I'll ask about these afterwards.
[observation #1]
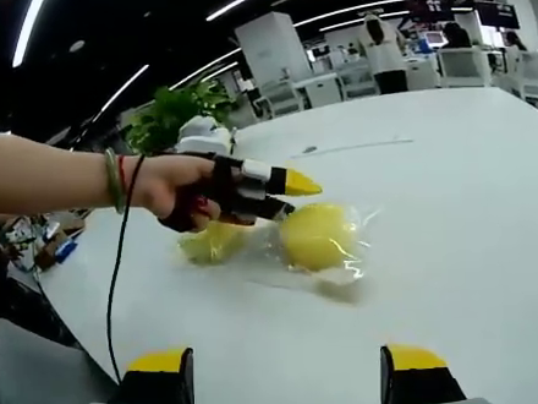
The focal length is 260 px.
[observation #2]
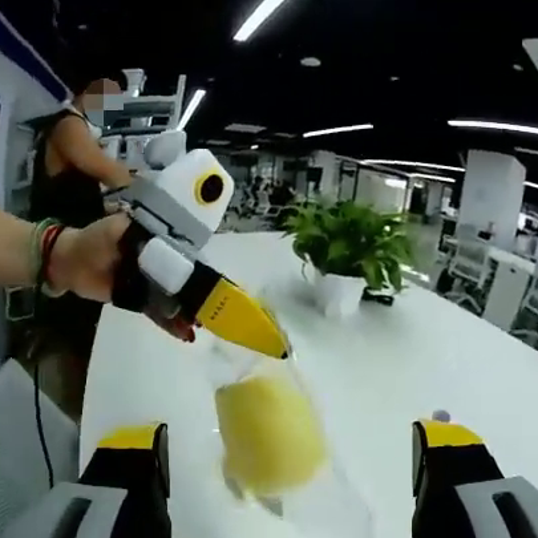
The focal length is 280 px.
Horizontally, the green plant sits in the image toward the right.
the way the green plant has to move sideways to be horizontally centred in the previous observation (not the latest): right.
